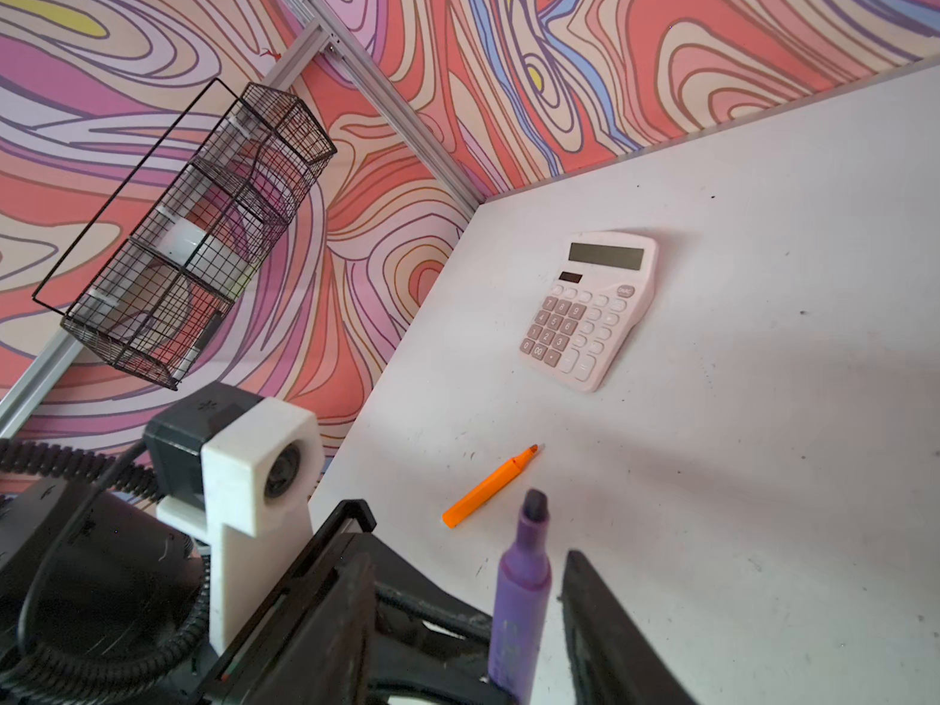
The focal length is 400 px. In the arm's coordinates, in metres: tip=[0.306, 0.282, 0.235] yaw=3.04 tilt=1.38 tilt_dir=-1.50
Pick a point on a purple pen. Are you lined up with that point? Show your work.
Purple pen: pixel (525, 568)
Spot straight below the gripper: (514, 602)
Offset right in the image ≈ 0.008 m
Offset up in the image ≈ 0.005 m
Image right, in the arm's axes = (cos(yaw), sin(yaw)) = (cos(3.04), sin(3.04)) = (-0.995, 0.101)
Image up, in the arm's axes = (-sin(yaw), cos(yaw)) = (-0.101, -0.995)
Move = offset right × image right + offset up × image up = 0.008 × (-0.995, 0.101) + 0.005 × (-0.101, -0.995) = (-0.008, -0.004) m
New position = tip + move = (0.306, 0.282) + (-0.008, -0.004) = (0.298, 0.278) m
Length of the move = √((-0.008)² + (-0.004)²) = 0.009 m
Lined up (within 0.02 m)? 0.009 < 0.02, so yes
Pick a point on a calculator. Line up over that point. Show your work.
Calculator: pixel (597, 299)
Spot straight below the gripper: (514, 602)
Offset right in the image ≈ 0.021 m
Offset up in the image ≈ 0.286 m
Image right, in the arm's axes = (cos(yaw), sin(yaw)) = (cos(3.04), sin(3.04)) = (-0.995, 0.101)
Image up, in the arm's axes = (-sin(yaw), cos(yaw)) = (-0.101, -0.995)
Move = offset right × image right + offset up × image up = 0.021 × (-0.995, 0.101) + 0.286 × (-0.101, -0.995) = (-0.050, -0.282) m
New position = tip + move = (0.306, 0.282) + (-0.050, -0.282) = (0.256, 0.000) m
Length of the move = √((-0.050)² + (-0.282)²) = 0.286 m
Already lined up (within 0.02 m)? 0.286 ≥ 0.02, so no
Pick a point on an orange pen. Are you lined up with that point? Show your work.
Orange pen: pixel (505, 474)
Spot straight below the gripper: (514, 602)
Offset right in the image ≈ -0.120 m
Offset up in the image ≈ 0.172 m
Image right, in the arm's axes = (cos(yaw), sin(yaw)) = (cos(3.04), sin(3.04)) = (-0.995, 0.101)
Image up, in the arm's axes = (-sin(yaw), cos(yaw)) = (-0.101, -0.995)
Move = offset right × image right + offset up × image up = -0.120 × (-0.995, 0.101) + 0.172 × (-0.101, -0.995) = (0.102, -0.183) m
New position = tip + move = (0.306, 0.282) + (0.102, -0.183) = (0.408, 0.099) m
Length of the move = √(0.102² + (-0.183)²) = 0.210 m
Lined up (within 0.02 m)? 0.210 ≥ 0.02, so no
